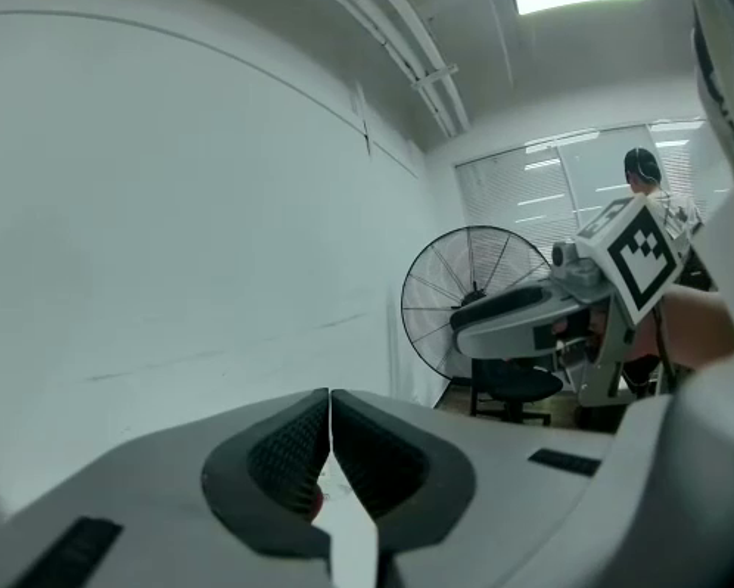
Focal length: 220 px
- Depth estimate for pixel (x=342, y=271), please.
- 953 mm
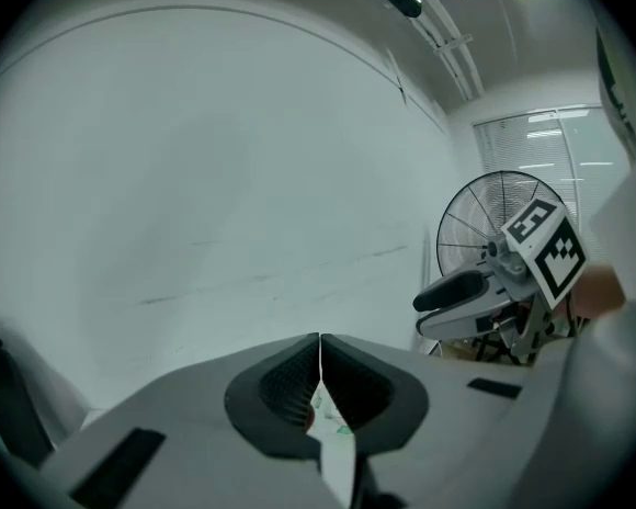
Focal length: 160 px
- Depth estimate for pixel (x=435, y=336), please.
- 140 mm
